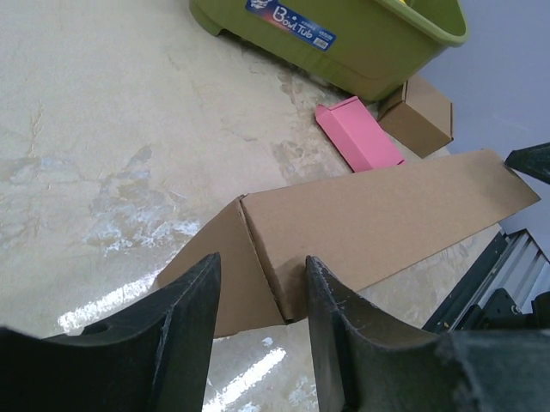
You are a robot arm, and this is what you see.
estimated width of the small cardboard box seen at (415, 115) ... 4.8 inches
the green bin depth ... 17.2 inches
the paper box seen at (373, 222) distance from lens ... 7.1 inches
depth at the small pink box seen at (362, 142) ... 18.7 inches
